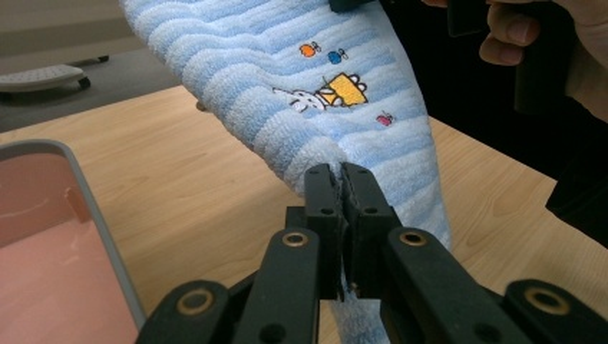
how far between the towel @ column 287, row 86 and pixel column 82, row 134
36.4 centimeters

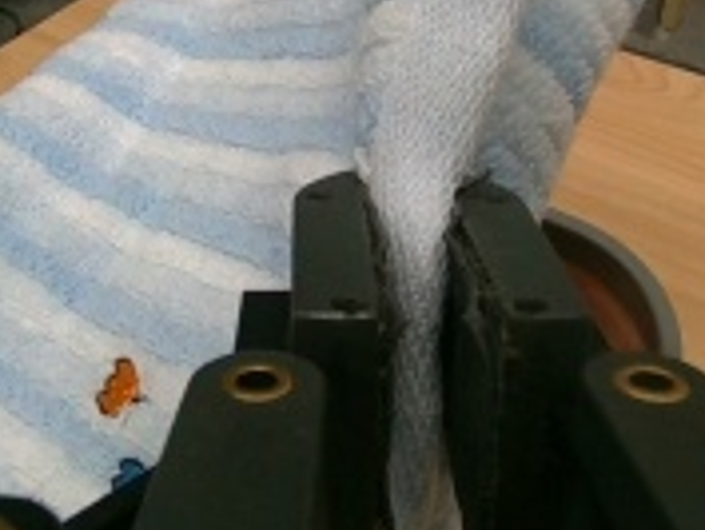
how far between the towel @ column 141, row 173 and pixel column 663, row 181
24.8 centimeters

